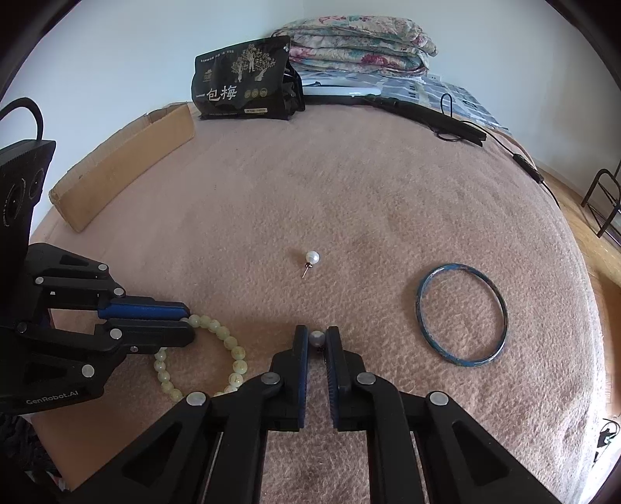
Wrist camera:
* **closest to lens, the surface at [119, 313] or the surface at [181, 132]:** surface at [119, 313]
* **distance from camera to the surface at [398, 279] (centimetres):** 14.4
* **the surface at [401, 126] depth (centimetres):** 30.6
